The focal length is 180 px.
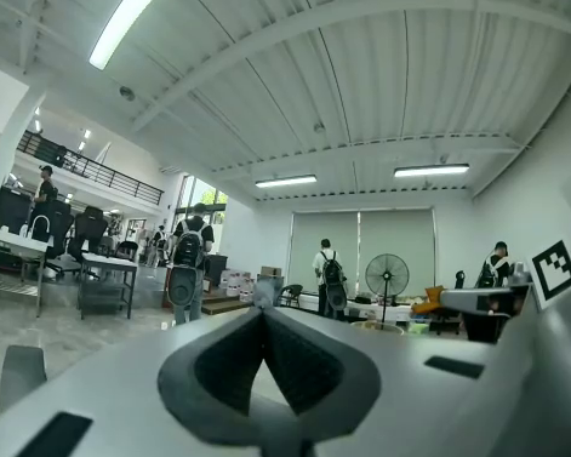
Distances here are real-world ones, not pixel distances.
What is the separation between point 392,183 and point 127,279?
5.321 meters

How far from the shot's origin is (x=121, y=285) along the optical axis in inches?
82.05

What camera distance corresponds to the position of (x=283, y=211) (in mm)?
5296

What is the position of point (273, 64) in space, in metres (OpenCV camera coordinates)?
(-0.074, -1.638, 1.443)

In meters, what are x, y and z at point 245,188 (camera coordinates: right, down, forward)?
(-1.071, -1.082, 4.781)

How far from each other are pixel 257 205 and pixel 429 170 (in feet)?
14.617

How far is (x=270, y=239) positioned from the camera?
209.83 inches

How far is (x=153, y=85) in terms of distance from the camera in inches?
60.46

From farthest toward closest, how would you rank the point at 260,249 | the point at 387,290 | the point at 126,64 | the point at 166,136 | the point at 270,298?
1. the point at 260,249
2. the point at 270,298
3. the point at 387,290
4. the point at 166,136
5. the point at 126,64

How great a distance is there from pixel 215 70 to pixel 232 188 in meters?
3.285

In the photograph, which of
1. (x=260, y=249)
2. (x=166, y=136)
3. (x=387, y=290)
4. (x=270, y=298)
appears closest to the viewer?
(x=166, y=136)

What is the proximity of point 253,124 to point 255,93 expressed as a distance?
0.549 meters

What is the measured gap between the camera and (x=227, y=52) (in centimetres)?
121.3

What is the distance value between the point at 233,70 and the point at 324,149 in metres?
1.818

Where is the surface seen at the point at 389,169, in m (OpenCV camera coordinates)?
(1.978, -1.079, 3.167)

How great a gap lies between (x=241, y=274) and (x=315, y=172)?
3.223m

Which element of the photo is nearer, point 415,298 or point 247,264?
point 415,298

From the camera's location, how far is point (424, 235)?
390.9 cm

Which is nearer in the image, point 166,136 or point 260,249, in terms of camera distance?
point 166,136

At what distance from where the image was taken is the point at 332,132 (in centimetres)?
241.6

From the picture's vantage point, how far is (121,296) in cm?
212.7

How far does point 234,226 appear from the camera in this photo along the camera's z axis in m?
5.819

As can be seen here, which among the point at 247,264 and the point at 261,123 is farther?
the point at 247,264
